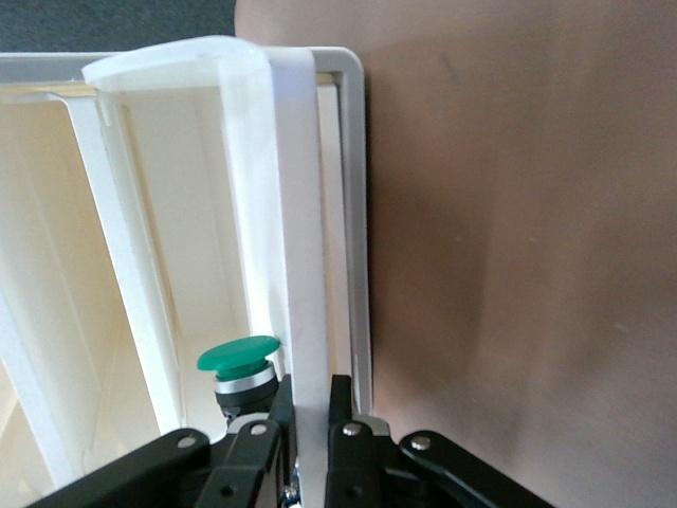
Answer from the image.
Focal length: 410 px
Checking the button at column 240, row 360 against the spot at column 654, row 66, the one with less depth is the spot at column 654, row 66.
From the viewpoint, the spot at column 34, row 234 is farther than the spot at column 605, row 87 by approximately 6.5 inches.
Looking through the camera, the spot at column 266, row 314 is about 9.7 inches away.
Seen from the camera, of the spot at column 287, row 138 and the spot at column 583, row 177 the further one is the spot at column 583, row 177.
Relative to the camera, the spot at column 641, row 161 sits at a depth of 4.4 inches.
